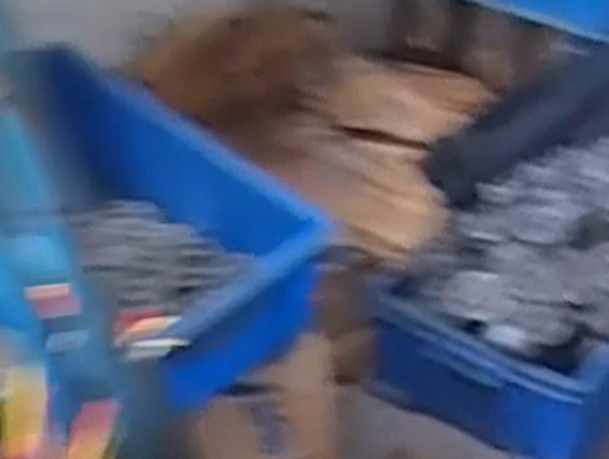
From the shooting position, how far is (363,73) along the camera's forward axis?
167.8cm

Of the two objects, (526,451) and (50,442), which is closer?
(50,442)

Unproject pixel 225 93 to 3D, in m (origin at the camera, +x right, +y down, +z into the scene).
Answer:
(-0.101, -0.176, 1.573)

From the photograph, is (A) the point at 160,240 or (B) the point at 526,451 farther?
(B) the point at 526,451

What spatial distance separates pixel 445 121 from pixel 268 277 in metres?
0.58

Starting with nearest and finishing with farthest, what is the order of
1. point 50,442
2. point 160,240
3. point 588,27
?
point 50,442 < point 160,240 < point 588,27

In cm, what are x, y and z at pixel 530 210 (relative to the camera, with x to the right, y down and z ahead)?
(24.0, -2.1, 125.4)

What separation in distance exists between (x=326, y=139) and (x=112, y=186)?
1.568ft

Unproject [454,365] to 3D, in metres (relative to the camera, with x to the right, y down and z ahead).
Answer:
(0.170, 0.155, 1.339)

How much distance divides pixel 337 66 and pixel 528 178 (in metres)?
0.49

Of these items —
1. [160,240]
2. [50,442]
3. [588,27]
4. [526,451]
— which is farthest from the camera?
[588,27]

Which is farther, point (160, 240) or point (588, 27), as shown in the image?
point (588, 27)

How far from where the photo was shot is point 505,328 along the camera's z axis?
1.26 m

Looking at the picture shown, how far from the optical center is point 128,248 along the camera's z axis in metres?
1.20

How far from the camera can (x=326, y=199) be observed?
1620mm

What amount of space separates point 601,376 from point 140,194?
1.745ft

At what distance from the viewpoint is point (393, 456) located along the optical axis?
1.40 meters

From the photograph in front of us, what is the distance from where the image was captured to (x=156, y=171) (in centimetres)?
124.0

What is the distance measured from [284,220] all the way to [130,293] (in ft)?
0.56

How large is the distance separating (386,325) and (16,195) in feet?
1.45

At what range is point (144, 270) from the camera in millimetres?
1179

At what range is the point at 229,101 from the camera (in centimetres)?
157.0

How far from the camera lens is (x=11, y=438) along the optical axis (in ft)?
2.18
